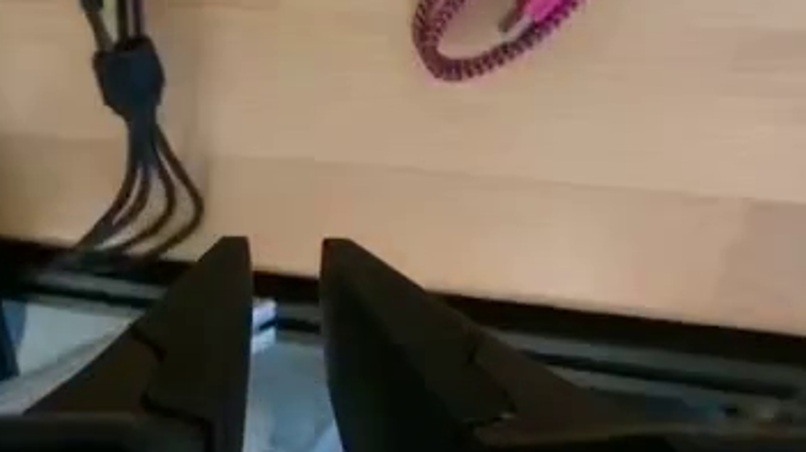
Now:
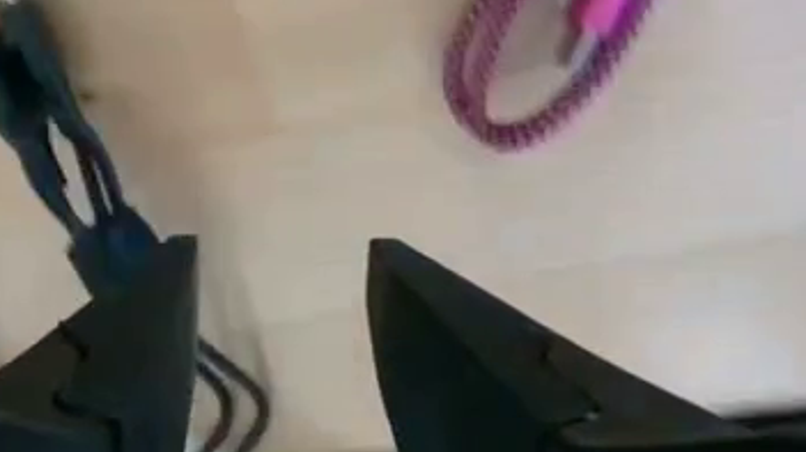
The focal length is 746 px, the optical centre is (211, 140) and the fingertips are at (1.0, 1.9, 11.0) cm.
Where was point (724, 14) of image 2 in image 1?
[627, 28]
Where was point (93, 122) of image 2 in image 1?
out of view
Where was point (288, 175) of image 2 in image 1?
[273, 45]
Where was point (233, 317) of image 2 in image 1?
[197, 136]
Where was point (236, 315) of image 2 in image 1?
[200, 138]
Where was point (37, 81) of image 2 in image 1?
out of view
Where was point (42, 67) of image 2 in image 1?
out of view
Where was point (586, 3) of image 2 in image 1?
out of view
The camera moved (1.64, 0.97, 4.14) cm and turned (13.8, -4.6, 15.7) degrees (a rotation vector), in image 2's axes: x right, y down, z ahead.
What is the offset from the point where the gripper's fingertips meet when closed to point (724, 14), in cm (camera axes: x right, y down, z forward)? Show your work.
Match in image 1: (627, 28)
Lens distortion: small
With the camera's turn undone = (627, 28) rotated by (-13.8, 4.6, -15.7) degrees = (674, 86)
Parallax in y = 86 - 14 = 72 px
Pixels from centre = 86 - 140 = -54 px
Depth = (focal length * move down - pixels from centre * move ahead) / parallax = (746 * 0.97 - (-54) * 4.14) / 72 = (723.62 - (-223.56)) / 72 = 947.18 / 72 = 13.2 cm
Right of the camera = (x - centre x) * depth / focal length = (724 - 211) * 13.2 / 746 = 9.1 cm
Down from the camera = (y - centre y) * depth / focal length = (14 - 140) * 13.2 / 746 = -2.2 cm
Offset = (right, down, depth) - fingertips = (9.1, -2.2, 13.2) - (1.0, 1.9, 11.0) = (8.1, -4.1, 2.2) cm
Between the fingers? no
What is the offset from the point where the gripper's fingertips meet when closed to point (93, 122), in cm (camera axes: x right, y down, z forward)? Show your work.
Match in image 1: out of view, so can't triangulate
Depth ~ 17.2 cm
Right of the camera = (x - centre x) * depth / focal length = (93 - 211) * 17.2 / 746 = -2.7 cm
Down from the camera = (y - centre y) * depth / focal length = (122 - 140) * 17.2 / 746 = -0.4 cm
Offset = (right, down, depth) - fingertips = (-2.7, -0.4, 17.2) - (1.0, 1.9, 11.0) = (-3.7, -2.3, 6.2) cm
Between the fingers? no
